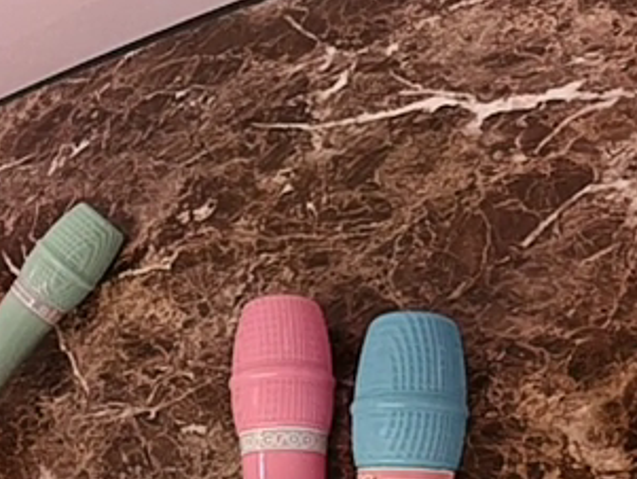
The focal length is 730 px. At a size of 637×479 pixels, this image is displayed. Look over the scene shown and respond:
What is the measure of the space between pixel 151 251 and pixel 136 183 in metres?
0.06

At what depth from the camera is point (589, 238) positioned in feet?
0.97

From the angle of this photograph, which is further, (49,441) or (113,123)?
(113,123)

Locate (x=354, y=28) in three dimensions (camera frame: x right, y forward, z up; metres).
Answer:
(0.022, 0.431, 0.129)

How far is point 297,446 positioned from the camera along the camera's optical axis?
28.2 cm

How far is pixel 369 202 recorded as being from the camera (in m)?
0.36

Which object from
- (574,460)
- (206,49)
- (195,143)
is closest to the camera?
(574,460)

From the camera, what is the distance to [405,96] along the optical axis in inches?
15.11

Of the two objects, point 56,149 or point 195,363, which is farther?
point 56,149

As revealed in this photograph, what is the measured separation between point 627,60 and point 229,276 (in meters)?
0.23

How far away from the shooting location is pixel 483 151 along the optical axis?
0.34m

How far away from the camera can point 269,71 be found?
1.485ft

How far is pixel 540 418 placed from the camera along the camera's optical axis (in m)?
0.27

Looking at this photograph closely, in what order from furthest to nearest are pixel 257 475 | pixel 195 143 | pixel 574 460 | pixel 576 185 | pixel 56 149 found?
pixel 56 149 > pixel 195 143 > pixel 576 185 > pixel 257 475 > pixel 574 460

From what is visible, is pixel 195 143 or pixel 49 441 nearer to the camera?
pixel 49 441

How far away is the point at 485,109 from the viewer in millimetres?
355

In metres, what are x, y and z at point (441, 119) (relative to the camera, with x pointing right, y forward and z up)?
(0.063, 0.366, 0.061)

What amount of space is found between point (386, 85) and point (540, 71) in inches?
3.51

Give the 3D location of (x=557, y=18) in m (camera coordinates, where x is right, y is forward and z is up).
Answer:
(0.127, 0.356, 0.115)

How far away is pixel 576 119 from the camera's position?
1.067 feet

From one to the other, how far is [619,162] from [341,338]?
0.15 m

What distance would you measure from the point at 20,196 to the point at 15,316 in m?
0.16

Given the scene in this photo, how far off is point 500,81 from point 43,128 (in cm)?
38.5
